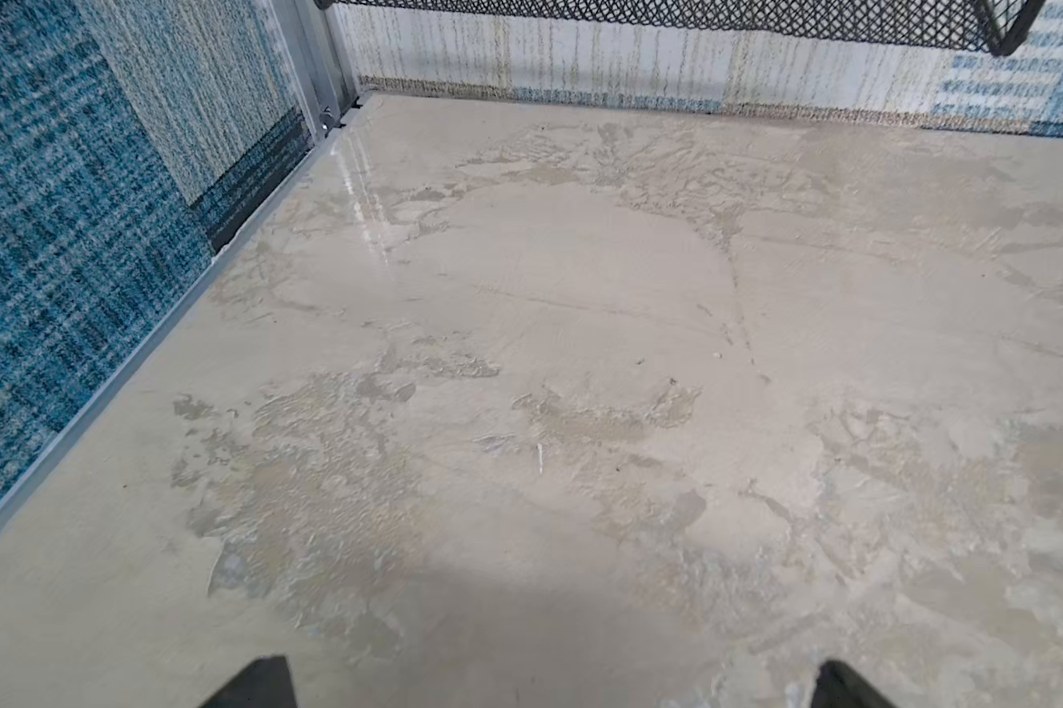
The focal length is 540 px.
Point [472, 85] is 0 inches above the table.
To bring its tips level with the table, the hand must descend 3 inches.
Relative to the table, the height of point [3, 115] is 3 inches.
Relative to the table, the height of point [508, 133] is 0 inches.
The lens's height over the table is 7 inches.
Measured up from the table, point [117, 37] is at 3 inches.
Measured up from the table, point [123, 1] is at 3 inches.
